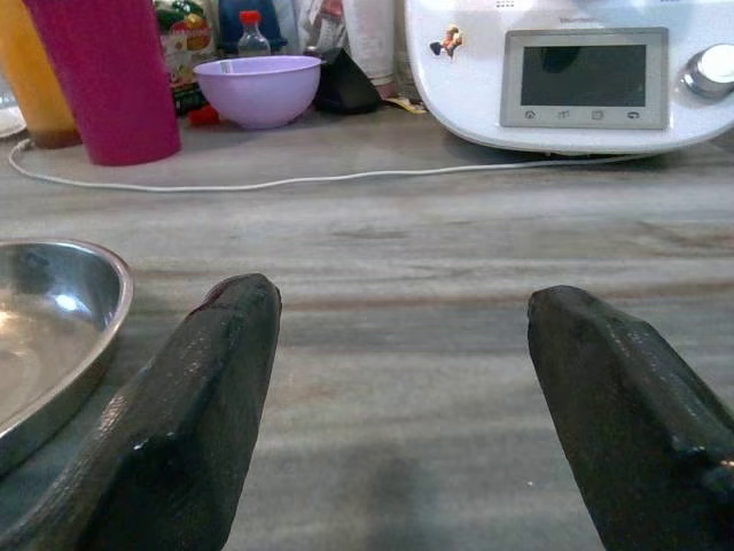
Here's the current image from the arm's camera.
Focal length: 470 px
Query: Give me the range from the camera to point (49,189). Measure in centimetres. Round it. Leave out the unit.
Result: 37
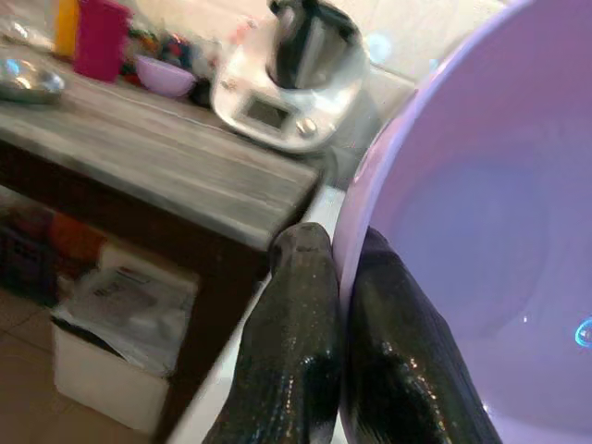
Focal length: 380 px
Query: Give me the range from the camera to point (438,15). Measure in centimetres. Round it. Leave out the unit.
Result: 88
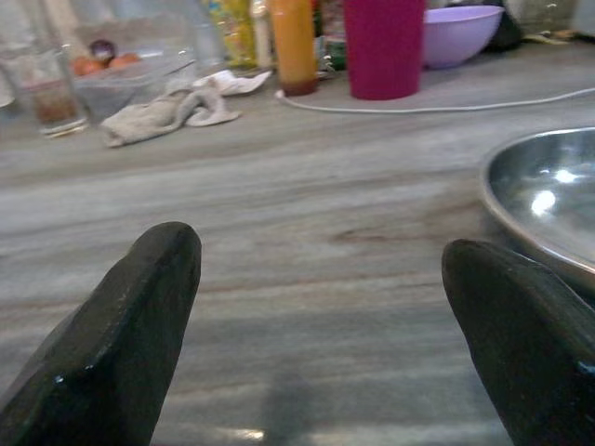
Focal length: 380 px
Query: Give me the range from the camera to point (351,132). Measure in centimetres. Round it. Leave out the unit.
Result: 36
